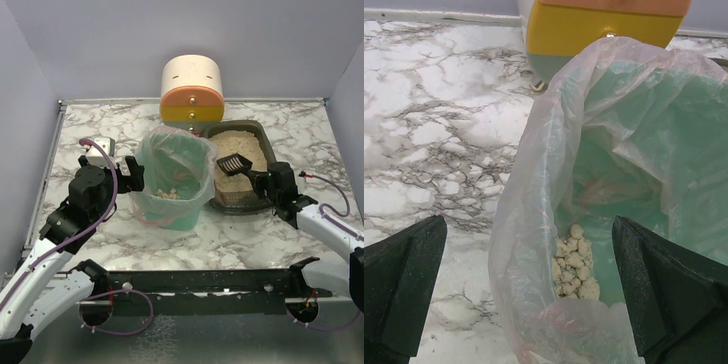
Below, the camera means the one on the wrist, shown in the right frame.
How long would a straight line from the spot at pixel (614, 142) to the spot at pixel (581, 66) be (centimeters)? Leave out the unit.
8.7

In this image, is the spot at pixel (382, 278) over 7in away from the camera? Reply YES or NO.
NO

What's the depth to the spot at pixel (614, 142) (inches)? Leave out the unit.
10.7

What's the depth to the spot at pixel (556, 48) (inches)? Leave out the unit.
17.0

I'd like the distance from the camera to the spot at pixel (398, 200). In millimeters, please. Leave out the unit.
400

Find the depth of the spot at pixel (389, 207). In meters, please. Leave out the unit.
0.393

